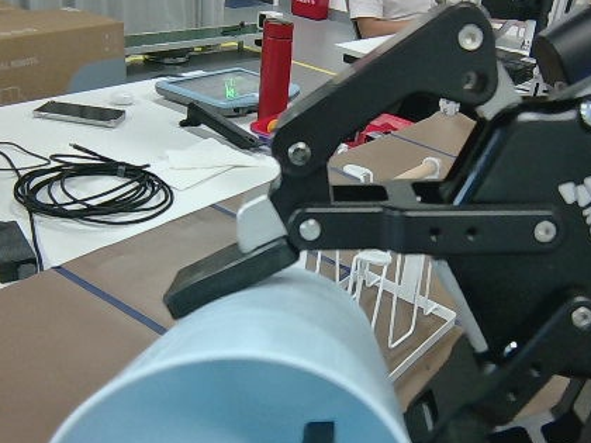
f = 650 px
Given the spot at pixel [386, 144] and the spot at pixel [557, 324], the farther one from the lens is the spot at pixel [386, 144].
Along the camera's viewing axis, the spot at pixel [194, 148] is 127.4 cm out.
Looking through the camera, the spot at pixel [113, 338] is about 64.7 cm away.
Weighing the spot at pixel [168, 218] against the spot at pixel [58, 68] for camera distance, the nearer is the spot at pixel [168, 218].
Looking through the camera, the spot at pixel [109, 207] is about 102.0 cm away.
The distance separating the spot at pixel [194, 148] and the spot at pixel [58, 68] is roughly 204.0 cm.
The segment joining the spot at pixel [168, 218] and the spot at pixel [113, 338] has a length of 39.6 cm.
